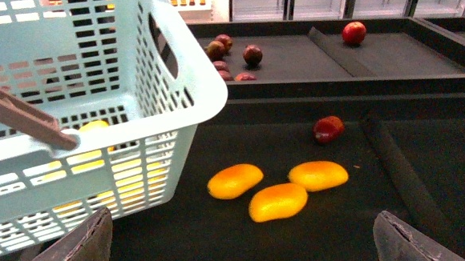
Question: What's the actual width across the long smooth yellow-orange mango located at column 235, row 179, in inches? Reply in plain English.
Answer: Edge to edge, the long smooth yellow-orange mango located at column 235, row 179 spans 2.3 inches.

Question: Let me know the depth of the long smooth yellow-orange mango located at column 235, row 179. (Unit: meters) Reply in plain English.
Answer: Relative to the camera, the long smooth yellow-orange mango located at column 235, row 179 sits at a depth of 0.614 meters.

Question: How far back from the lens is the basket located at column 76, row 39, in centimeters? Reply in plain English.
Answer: From the lens, the basket located at column 76, row 39 is about 41.2 centimeters away.

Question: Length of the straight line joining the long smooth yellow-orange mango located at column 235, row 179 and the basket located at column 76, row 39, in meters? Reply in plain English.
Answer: In the real scene, the long smooth yellow-orange mango located at column 235, row 179 and the basket located at column 76, row 39 are separated by 0.358 meters, point to point.

